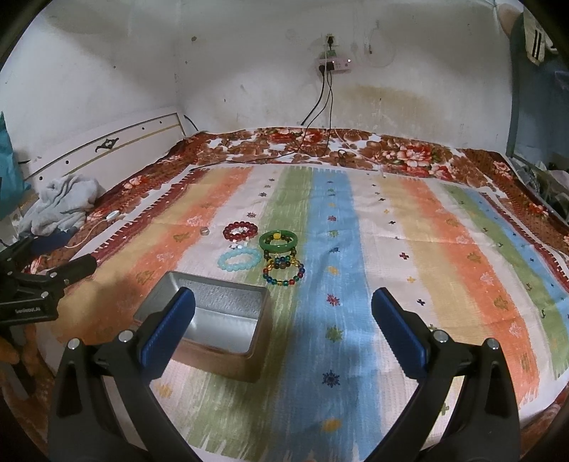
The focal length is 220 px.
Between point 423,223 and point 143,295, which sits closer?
point 143,295

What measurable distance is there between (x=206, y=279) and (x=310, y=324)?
0.146 meters

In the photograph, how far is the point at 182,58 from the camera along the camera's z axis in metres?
0.968

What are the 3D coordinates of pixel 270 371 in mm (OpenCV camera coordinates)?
(-17, 162, 213)

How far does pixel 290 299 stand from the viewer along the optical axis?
31.2cm

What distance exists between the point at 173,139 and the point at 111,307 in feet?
3.841

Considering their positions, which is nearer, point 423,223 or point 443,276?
point 443,276

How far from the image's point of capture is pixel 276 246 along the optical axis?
0.407 metres

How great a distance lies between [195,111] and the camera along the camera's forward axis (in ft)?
3.872

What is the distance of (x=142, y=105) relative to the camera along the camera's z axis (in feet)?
2.879

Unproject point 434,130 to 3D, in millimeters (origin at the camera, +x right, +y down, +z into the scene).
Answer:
(833, -552, 914)

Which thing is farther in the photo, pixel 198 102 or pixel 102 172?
pixel 198 102

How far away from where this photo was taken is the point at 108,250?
39.2 cm

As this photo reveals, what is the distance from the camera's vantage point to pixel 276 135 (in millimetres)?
1108

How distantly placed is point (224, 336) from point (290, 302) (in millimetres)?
108

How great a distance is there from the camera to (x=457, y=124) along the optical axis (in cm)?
83.8

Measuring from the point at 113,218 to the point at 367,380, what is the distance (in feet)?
2.353

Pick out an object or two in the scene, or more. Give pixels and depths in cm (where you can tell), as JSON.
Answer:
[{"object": "striped blanket", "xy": [409, 249], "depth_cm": 39.1}, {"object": "small silver ring", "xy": [205, 232]}, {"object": "open metal tin", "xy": [228, 295], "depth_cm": 26.2}, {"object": "multicoloured bead bracelet", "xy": [283, 273]}, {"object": "wall socket", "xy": [333, 64], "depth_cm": 81.0}, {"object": "pale blue bead bracelet", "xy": [239, 258]}]
